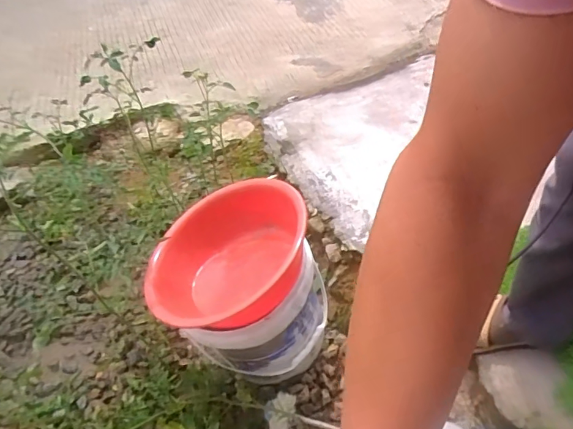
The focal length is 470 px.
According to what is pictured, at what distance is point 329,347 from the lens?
3.631 ft

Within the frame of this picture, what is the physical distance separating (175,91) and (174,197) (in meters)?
0.645

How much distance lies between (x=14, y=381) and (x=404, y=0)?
1.979 metres

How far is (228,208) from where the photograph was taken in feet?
3.180

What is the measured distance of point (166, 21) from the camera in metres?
2.247

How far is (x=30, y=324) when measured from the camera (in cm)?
125.8

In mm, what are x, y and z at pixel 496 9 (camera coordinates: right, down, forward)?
(89, -87, 193)

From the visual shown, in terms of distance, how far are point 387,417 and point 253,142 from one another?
138.8cm

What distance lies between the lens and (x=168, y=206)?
1.472 metres

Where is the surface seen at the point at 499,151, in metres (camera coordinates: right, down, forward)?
(0.105, -0.031, 0.225)

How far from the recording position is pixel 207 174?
1.505 metres

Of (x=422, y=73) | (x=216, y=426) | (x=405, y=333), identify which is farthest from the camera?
(x=422, y=73)

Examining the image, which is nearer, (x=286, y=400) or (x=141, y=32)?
(x=286, y=400)

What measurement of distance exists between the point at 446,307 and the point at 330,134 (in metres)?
1.246

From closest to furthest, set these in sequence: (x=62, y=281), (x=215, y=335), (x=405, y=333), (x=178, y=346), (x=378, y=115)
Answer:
(x=405, y=333) → (x=215, y=335) → (x=178, y=346) → (x=62, y=281) → (x=378, y=115)

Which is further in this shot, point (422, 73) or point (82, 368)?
point (422, 73)

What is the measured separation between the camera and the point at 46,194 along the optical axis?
1551 millimetres

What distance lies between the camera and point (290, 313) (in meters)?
0.861

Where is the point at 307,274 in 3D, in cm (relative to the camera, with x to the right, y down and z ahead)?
(4.0, 11.2, 87.8)

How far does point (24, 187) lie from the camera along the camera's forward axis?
157.5 centimetres

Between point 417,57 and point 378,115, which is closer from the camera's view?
point 378,115

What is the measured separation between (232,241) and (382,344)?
738mm

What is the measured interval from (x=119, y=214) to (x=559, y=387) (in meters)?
1.236
